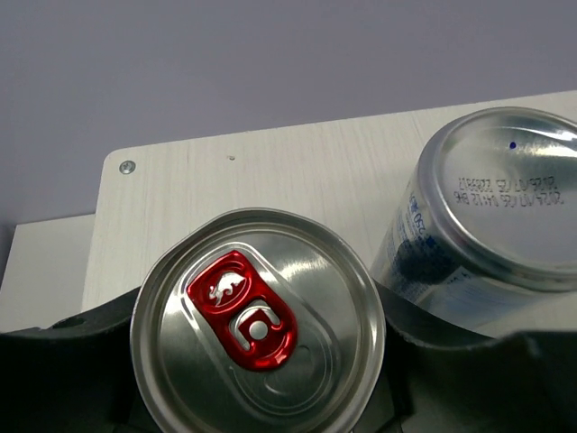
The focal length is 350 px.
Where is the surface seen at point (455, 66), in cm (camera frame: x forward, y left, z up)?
(45.8, -22.1, 20.0)

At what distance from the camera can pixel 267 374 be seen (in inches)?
3.04

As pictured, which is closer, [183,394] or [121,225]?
[183,394]

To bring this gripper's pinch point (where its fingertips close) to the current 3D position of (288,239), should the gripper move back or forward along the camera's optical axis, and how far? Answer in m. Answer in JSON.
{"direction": "back", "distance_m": 0.057}

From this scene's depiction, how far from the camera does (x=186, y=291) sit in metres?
0.09

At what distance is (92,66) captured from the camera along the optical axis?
15.56 inches

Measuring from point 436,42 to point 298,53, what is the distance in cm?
17.0

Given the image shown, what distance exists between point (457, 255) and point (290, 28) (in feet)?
1.23

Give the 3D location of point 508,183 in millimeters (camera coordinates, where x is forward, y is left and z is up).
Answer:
(84, -53, 8)

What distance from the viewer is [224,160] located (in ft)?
0.85

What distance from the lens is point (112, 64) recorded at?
0.40 metres

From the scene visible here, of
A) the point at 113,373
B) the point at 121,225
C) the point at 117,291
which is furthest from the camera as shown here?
the point at 121,225

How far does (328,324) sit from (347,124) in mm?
211

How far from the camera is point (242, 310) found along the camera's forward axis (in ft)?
0.27

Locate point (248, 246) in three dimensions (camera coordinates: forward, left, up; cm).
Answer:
(9.2, 1.0, -0.7)

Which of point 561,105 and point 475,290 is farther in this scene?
point 561,105

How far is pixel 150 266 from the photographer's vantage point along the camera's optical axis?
22.4 centimetres

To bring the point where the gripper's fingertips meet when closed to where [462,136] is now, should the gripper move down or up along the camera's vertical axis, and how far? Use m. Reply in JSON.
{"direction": "up", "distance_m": 0.039}

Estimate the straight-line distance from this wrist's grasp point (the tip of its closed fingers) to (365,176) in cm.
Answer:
12.2

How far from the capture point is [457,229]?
0.08 meters

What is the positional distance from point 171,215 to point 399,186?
0.513 ft

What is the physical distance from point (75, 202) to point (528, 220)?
689 millimetres

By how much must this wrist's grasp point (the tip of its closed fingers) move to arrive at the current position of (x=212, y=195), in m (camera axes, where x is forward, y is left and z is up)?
(0.097, 0.046, 0.034)

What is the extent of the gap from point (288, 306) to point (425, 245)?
42mm

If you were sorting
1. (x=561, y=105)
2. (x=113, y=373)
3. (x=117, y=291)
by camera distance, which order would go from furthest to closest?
(x=561, y=105)
(x=117, y=291)
(x=113, y=373)

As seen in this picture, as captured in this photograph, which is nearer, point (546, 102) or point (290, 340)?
point (290, 340)

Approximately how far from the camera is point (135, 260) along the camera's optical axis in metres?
0.23
